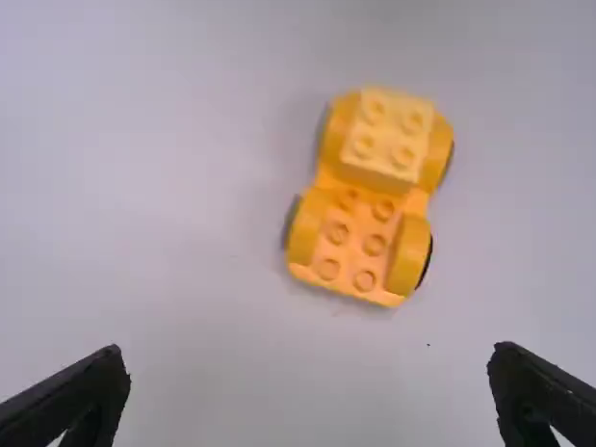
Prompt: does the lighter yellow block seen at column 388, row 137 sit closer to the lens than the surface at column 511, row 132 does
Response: yes

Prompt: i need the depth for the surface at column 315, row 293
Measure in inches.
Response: 6.7 inches

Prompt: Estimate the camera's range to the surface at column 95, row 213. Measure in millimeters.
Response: 184 millimeters

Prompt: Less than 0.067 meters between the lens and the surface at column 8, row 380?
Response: no

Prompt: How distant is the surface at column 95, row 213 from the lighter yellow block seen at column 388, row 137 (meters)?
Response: 0.142 meters

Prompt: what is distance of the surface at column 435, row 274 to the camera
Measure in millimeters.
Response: 173 millimeters

